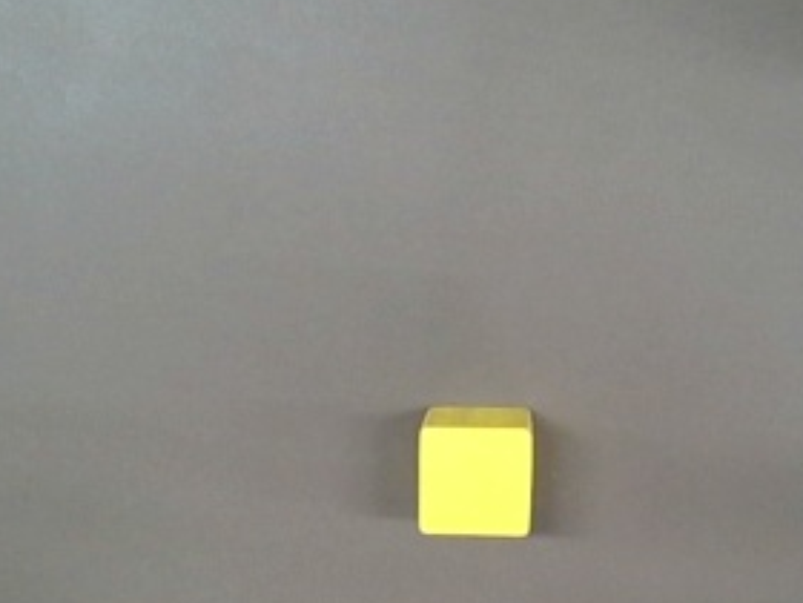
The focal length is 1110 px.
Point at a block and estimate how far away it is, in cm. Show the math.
Pixel: (474, 449)
Edges: (420, 470), (531, 470)
Size in the image = 531 - 420 = 111 px
True size ≈ 4.8 cm
Depth = focal length * true size / size in the image = 1110 * 4.8 / 111 = 48.0 cm
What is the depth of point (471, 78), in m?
0.498
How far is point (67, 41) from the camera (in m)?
0.510
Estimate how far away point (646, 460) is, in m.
0.527
